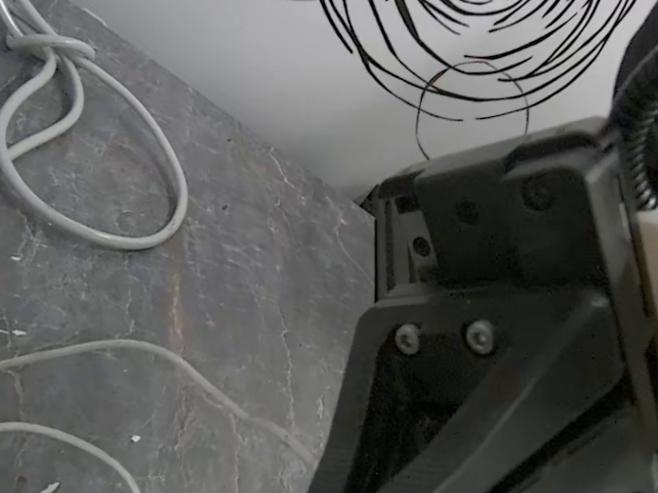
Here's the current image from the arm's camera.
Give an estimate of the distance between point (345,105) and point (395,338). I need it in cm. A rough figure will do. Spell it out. fifty-four centimetres
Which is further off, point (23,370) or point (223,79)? point (223,79)
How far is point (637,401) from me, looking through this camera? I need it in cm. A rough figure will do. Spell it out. fourteen centimetres
